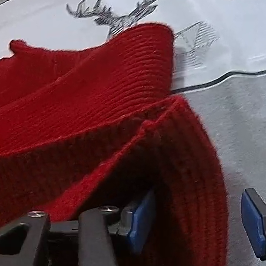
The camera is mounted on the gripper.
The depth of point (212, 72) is 27.9 centimeters.
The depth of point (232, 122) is 24.3 centimeters.
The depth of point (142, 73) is 21.2 centimeters.
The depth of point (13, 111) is 26.5 centimeters.
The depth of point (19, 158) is 16.7 centimeters.
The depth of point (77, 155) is 16.0 centimeters.
